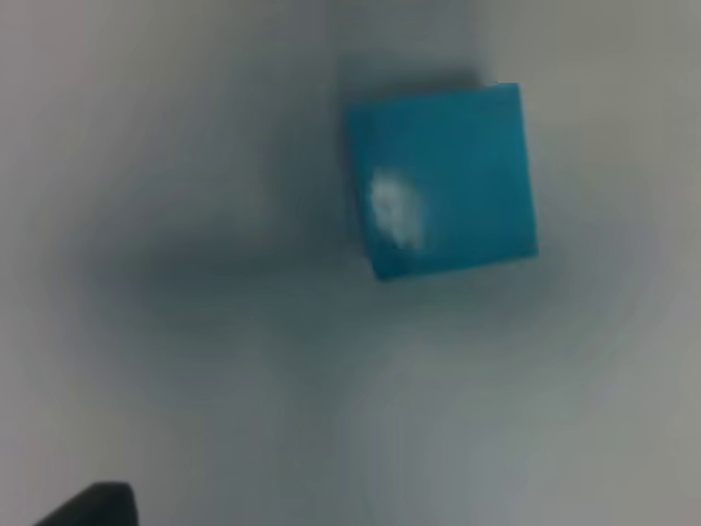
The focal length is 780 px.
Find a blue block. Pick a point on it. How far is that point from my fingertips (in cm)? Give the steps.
Where the fingertips would meet: at (443, 507), depth ≈ 12.4 cm
Blue block: at (438, 161), depth ≈ 18.8 cm
Ahead = object depth - fingertip depth = 18.8 - 12.4 = 6.4 cm
Right of the fingertips ≈ 0.1 cm
Down from the fingertips ≈ -6.7 cm
Total distance = sqrt(ahead^2 + right^2 + down^2) = sqrt(6.4^2 + 0.1^2 + (-6.7)^2) = 9.3 cm
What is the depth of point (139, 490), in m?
0.23
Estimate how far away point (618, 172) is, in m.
0.23
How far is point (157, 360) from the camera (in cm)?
22.2
